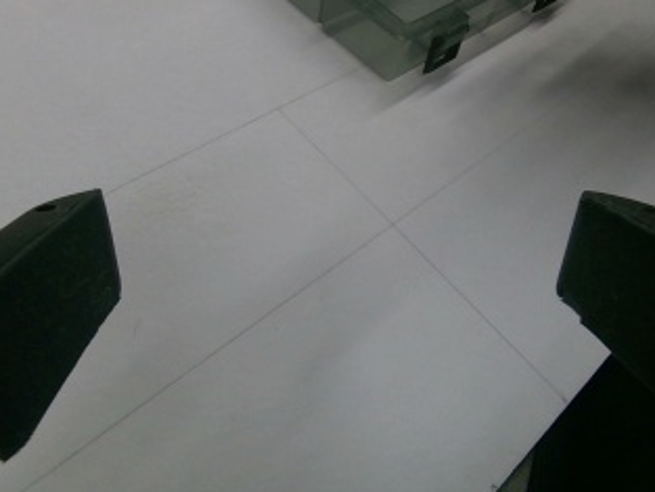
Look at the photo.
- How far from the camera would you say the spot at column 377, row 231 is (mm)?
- 222 millimeters
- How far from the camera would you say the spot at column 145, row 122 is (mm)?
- 233 millimeters
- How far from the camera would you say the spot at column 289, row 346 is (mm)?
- 187 millimeters
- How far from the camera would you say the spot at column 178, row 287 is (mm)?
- 192 millimeters
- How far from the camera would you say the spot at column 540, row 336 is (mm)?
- 208 millimeters
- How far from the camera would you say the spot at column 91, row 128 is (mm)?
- 225 millimeters
